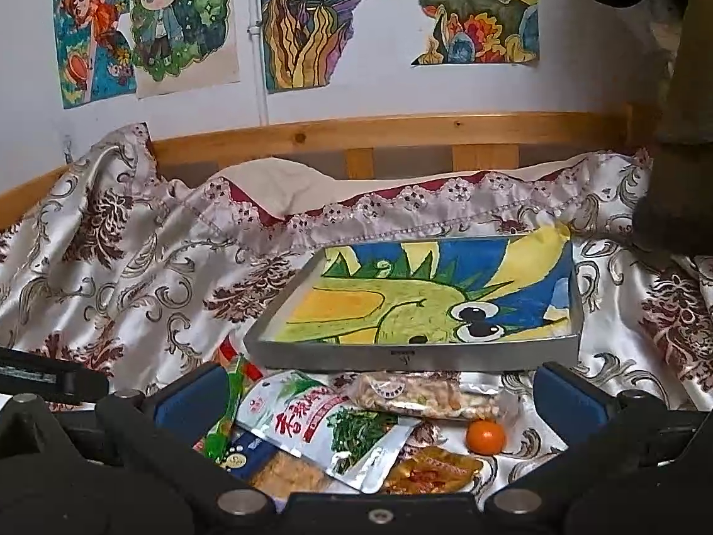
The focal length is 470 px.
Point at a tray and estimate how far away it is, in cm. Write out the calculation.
Position in the image: (482, 308)
Endpoints: (260, 317), (580, 295)
Size in the image = sqrt((580 - 260)^2 + (317 - 295)^2) = 321 px
Physical size: about 37.3 cm
Depth = focal length * physical size / size in the image = 470 * 37.3 / 321 = 54.6 cm
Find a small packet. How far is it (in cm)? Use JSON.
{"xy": [356, 445], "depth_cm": 35.4}
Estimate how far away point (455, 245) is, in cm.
66.0
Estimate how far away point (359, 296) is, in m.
0.623
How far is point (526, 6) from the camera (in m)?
0.756
